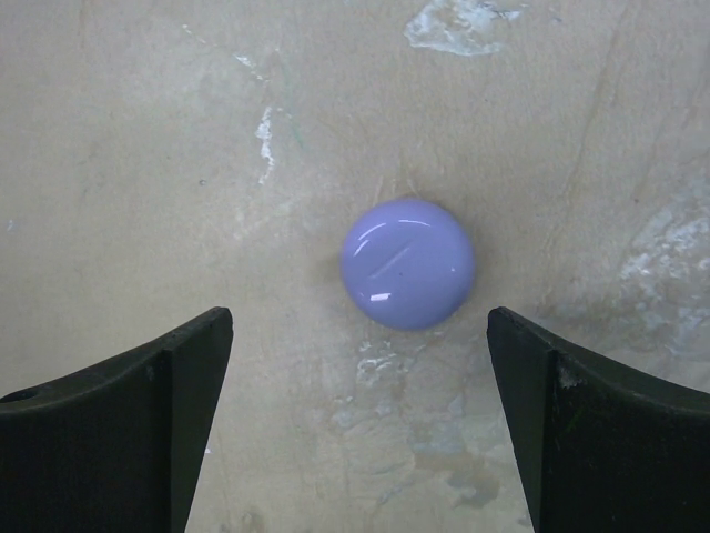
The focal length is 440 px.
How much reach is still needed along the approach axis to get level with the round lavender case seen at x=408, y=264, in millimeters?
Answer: 17 millimeters
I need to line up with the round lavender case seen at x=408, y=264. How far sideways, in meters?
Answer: Right 0.017 meters
